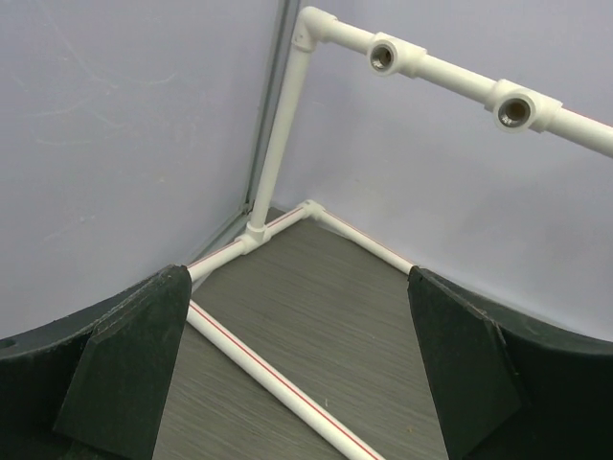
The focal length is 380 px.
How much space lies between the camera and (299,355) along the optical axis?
1.725 feet

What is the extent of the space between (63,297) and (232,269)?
0.848 ft

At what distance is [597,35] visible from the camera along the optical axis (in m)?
0.53

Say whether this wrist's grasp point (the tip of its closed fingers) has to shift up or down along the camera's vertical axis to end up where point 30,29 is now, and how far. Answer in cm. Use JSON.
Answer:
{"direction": "up", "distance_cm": 16.5}

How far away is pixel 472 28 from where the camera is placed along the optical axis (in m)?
0.57

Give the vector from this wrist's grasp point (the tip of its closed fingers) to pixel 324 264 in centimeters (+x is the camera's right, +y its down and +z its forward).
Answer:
(3.4, 4.0, 54.5)

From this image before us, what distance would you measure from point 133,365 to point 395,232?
72.5 centimetres

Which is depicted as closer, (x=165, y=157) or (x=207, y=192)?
(x=165, y=157)

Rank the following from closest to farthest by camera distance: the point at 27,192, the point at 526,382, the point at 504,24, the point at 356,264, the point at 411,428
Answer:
1. the point at 526,382
2. the point at 27,192
3. the point at 411,428
4. the point at 504,24
5. the point at 356,264

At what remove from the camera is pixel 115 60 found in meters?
0.35

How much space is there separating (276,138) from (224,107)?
10.1 cm

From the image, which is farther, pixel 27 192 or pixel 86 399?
pixel 27 192

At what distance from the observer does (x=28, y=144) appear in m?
0.30

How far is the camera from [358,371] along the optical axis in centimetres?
52.9

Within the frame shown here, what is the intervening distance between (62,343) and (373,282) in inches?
25.19

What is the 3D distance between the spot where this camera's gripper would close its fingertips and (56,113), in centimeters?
29.1

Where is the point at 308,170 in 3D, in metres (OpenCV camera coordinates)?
(0.003, -0.128, 0.781)

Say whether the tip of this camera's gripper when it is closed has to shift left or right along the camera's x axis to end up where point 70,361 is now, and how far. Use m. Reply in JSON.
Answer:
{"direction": "left", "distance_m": 0.044}

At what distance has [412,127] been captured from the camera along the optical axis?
26.43 inches

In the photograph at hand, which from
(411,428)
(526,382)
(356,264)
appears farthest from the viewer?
(356,264)

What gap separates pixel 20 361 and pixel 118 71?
36.9cm

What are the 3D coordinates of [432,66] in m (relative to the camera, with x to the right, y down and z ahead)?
(0.125, -0.165, 0.372)

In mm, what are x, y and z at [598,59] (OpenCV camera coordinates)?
(422, -250, 540)

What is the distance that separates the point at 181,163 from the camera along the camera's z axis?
0.53 metres

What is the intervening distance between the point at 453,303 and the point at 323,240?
0.64m

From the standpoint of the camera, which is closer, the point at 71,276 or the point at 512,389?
the point at 512,389

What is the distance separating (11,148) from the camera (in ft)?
0.95
